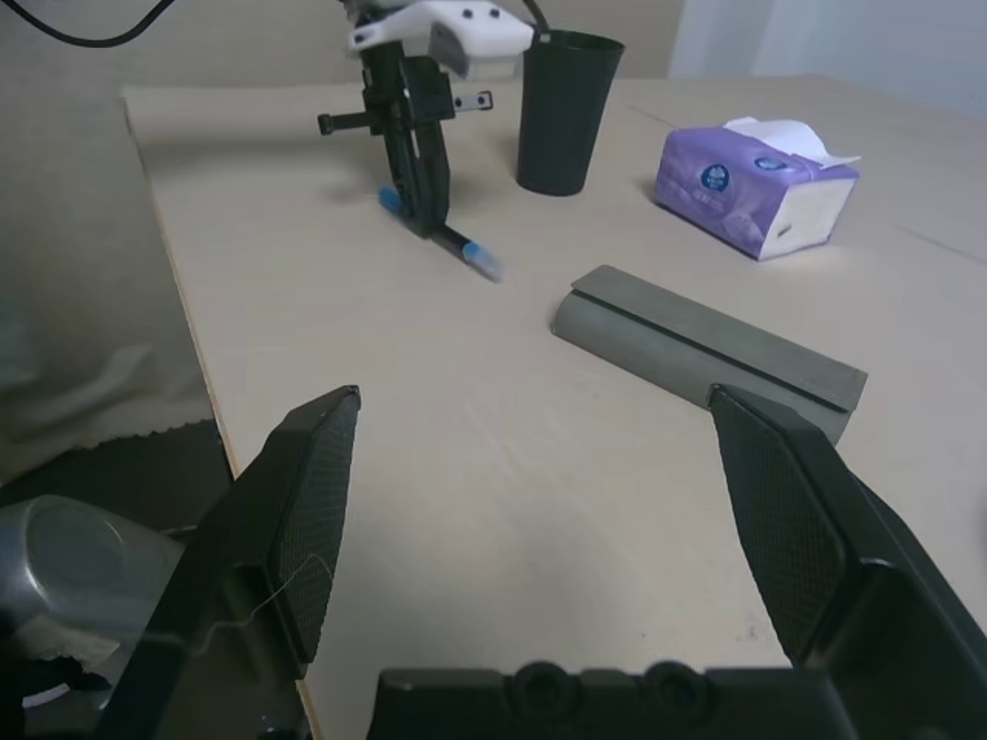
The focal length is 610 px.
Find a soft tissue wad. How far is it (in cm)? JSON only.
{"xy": [751, 181], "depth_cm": 45.3}
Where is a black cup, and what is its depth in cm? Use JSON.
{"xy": [571, 68], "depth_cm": 45.8}
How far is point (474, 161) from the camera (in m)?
0.581
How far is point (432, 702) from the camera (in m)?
0.061
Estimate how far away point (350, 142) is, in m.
0.587
